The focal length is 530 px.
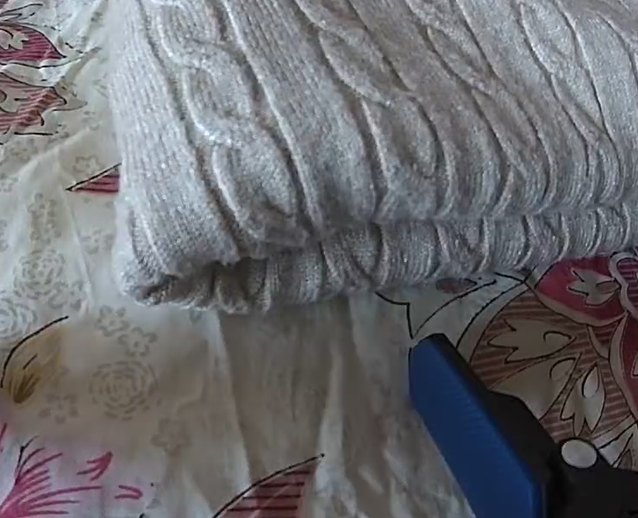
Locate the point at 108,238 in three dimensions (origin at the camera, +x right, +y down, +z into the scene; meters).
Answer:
(-0.054, -0.005, 0.128)

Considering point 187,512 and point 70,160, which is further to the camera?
point 70,160

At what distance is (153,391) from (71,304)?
30 mm

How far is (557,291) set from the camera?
15.3 centimetres

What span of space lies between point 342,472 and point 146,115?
86mm

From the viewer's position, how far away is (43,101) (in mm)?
149

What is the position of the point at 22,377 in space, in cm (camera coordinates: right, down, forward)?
(-6.6, 2.9, 10.5)

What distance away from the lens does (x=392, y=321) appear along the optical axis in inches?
5.29

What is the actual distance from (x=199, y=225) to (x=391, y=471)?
0.234 ft

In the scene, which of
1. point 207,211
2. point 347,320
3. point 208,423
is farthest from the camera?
point 347,320

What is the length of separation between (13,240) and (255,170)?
0.252ft

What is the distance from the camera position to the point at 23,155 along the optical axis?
136mm

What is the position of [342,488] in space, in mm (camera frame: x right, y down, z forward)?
(7, 50, 110)

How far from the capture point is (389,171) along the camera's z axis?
9.5 centimetres

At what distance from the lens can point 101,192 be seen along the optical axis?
0.135 metres

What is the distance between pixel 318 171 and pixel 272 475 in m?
0.065

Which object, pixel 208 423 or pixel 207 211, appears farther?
pixel 208 423

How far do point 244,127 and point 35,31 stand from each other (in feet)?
0.448

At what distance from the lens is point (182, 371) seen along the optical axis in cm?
11.5

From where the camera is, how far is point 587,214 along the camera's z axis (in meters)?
0.132

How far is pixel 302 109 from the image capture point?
0.091 meters

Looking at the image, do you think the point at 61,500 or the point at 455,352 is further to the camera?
the point at 455,352

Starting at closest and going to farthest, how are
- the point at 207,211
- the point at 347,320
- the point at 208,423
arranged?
the point at 207,211, the point at 208,423, the point at 347,320
